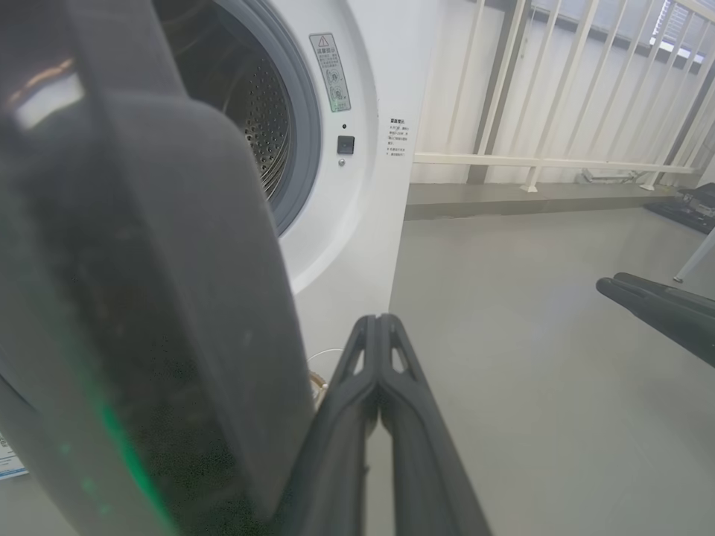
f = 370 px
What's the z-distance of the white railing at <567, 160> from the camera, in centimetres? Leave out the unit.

155.8

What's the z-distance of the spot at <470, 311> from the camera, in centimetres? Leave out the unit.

97.7

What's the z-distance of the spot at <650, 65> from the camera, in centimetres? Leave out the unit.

140.9

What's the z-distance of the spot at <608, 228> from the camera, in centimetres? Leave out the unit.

156.0

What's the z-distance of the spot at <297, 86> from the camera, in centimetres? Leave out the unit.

39.4

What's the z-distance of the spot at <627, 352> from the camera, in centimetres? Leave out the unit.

87.6

